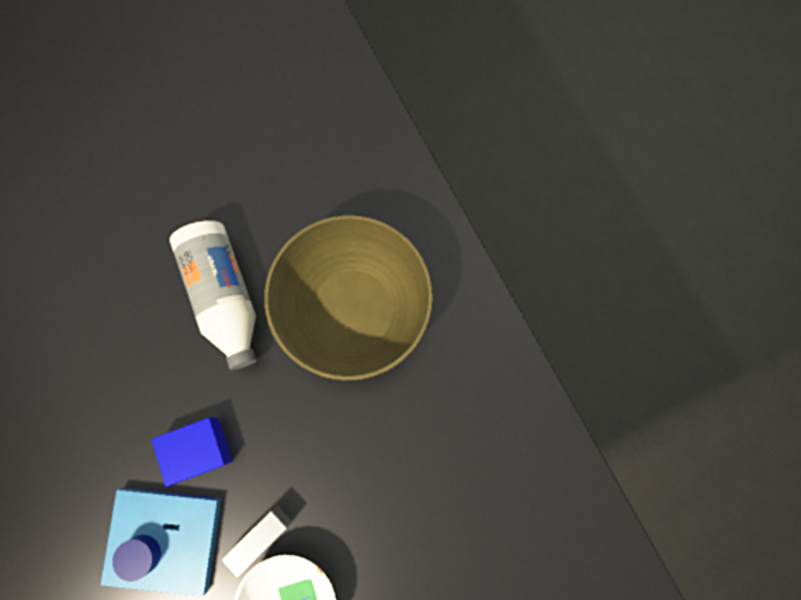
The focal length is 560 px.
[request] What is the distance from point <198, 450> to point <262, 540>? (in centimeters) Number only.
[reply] 12
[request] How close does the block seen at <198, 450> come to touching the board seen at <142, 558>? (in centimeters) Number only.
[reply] 1
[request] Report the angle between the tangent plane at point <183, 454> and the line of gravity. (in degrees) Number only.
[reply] 90
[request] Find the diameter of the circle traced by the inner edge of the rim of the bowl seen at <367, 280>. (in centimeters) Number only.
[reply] 17
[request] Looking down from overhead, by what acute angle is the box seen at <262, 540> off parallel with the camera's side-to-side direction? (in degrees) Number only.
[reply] 45
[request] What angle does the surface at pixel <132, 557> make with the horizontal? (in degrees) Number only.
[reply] 0
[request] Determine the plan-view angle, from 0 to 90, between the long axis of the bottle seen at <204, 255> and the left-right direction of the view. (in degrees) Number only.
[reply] 68
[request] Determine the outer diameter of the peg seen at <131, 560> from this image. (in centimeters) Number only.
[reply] 4
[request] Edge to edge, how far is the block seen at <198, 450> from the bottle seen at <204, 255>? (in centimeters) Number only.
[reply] 6
